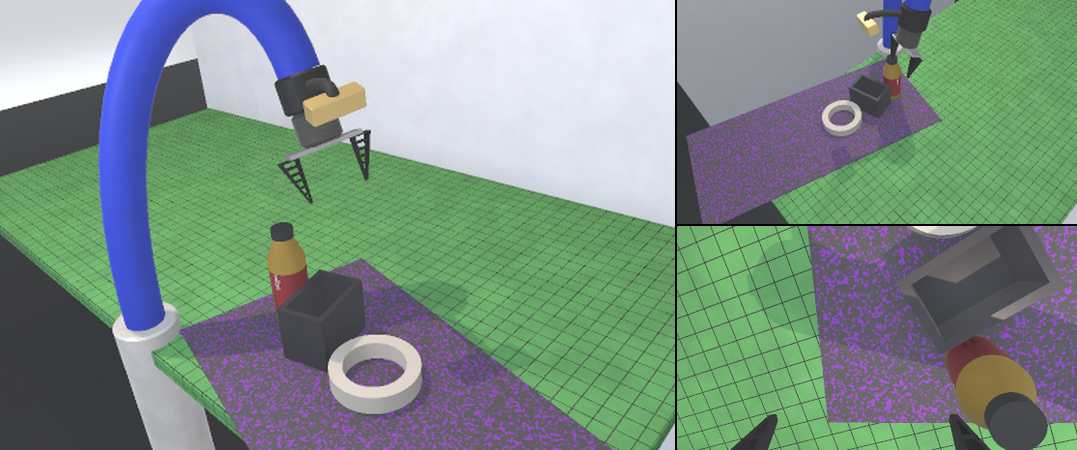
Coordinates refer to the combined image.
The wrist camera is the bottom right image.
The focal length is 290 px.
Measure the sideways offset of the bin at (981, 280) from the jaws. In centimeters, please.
10.4 centimeters right.

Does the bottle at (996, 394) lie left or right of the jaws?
Right.

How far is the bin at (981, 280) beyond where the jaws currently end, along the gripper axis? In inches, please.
6.8 inches.

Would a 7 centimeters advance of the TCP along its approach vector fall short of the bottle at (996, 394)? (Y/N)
N.

